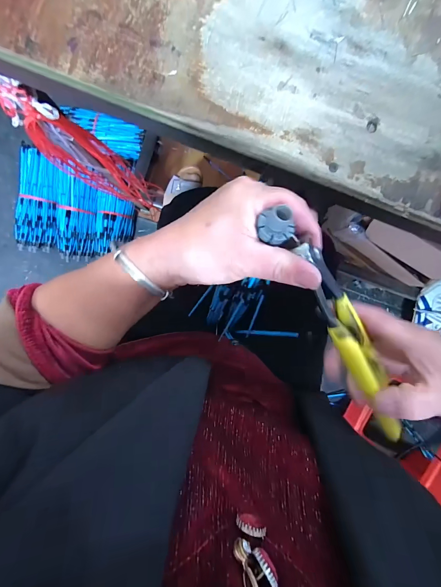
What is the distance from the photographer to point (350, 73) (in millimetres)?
250

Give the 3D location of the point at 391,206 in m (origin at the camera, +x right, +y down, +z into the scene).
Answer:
(0.162, -0.082, 0.265)

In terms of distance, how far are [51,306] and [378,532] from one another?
24.1 cm

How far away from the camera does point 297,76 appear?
9.70 inches

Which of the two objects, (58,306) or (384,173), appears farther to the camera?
(384,173)

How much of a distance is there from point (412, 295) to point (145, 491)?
3.364ft

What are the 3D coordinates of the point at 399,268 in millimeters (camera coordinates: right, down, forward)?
(535, -76, 840)

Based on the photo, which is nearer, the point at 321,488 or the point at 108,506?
the point at 108,506

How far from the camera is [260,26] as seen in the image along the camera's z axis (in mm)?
242

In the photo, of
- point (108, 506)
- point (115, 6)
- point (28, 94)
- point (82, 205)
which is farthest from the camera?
point (82, 205)

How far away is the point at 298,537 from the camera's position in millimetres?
146

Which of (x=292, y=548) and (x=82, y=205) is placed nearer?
(x=292, y=548)

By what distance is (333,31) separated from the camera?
24.6cm

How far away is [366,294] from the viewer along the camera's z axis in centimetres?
110.7

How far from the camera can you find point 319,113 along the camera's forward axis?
25.1cm

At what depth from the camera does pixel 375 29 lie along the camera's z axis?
0.247 m

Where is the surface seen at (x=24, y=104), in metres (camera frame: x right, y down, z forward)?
(-0.228, -0.220, 0.326)

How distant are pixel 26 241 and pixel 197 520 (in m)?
1.020

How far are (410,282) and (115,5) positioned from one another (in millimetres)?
927

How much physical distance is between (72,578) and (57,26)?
13.86 inches

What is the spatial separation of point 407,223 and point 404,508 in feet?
0.808

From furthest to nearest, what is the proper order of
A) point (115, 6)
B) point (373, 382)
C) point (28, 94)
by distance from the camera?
point (28, 94)
point (115, 6)
point (373, 382)

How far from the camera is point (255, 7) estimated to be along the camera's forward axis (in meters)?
0.240
